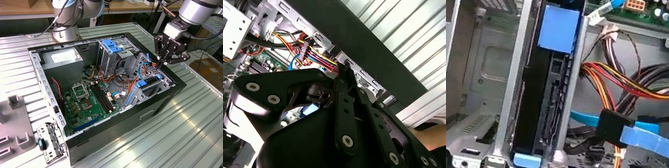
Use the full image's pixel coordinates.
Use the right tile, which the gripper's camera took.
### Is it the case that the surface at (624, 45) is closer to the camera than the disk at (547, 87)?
no

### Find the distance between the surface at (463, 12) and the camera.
It's roughly 27.0 cm from the lens.

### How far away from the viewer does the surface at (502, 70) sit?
Roughly 33.6 cm.

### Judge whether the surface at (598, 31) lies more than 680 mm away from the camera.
no

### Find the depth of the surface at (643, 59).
34.1 cm, roughly.

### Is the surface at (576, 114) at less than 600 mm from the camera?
yes

